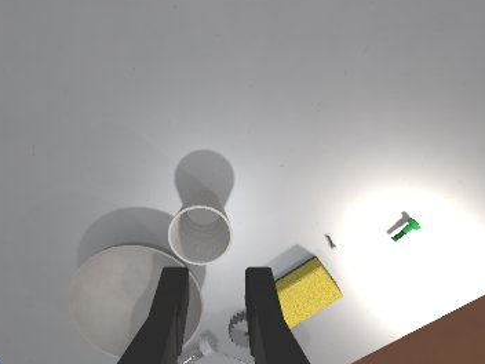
Q: Distance from the end of the fingers to the spot at pixel (150, 93), please. Measure in inches.
A: 15.8
Q: What horizontal-and-vertical displacement aligns the gripper with the sponge, in inches? Use signs: + is right and up.
A: 4.8, -9.0
Q: How far must I push the gripper forward so the fingertips line up with the cup, in inches?
A: 14.7
